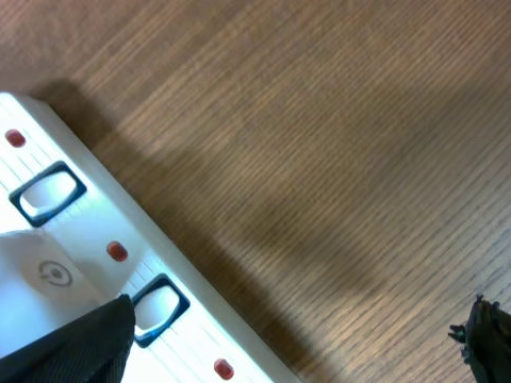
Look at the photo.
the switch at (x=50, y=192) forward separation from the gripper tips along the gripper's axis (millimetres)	34
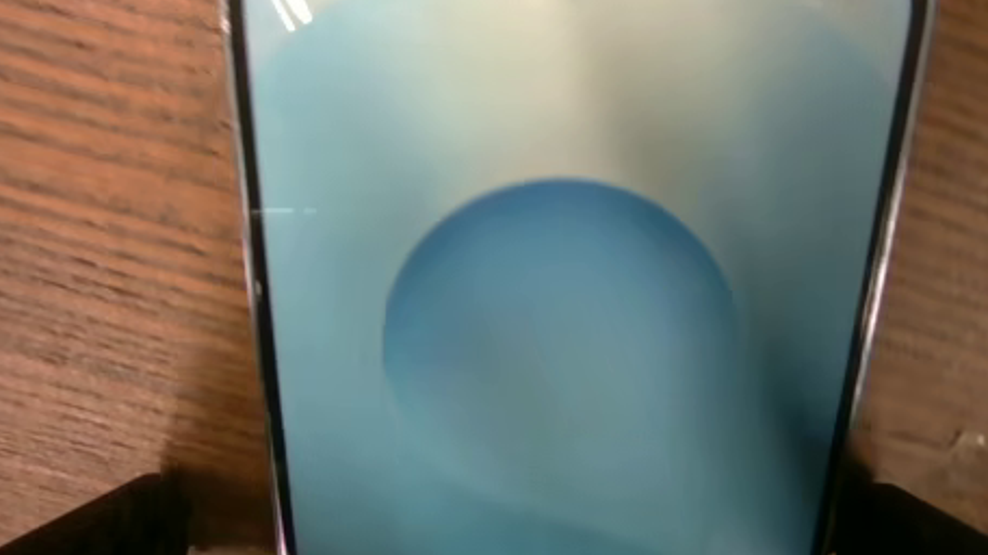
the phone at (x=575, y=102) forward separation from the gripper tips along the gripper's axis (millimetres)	8
